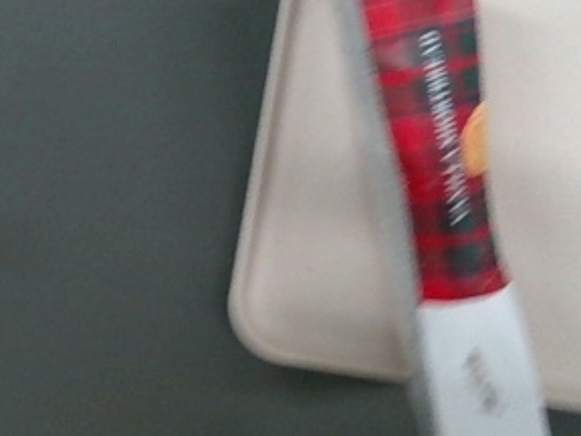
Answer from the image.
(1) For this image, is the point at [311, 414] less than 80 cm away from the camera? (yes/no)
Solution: yes
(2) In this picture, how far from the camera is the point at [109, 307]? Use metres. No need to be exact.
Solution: Looks like 0.41 m.
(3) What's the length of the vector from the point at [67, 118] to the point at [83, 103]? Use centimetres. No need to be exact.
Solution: ~1 cm
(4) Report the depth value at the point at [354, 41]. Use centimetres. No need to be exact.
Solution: About 37 cm.
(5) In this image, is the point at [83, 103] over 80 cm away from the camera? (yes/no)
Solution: no
